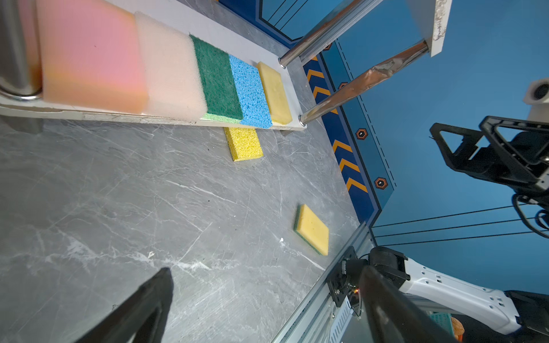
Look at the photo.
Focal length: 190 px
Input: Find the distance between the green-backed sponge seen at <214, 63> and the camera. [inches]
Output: Roughly 11.7 in.
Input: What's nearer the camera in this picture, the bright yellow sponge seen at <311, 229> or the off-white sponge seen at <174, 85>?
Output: The off-white sponge is closer.
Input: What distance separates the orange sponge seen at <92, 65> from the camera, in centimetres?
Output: The orange sponge seen at <92, 65> sits about 16.7 cm away.
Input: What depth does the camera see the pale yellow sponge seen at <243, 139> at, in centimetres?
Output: Roughly 39.3 cm from the viewpoint.
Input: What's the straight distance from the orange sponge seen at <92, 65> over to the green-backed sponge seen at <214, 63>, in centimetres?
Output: Close to 16.2 cm.
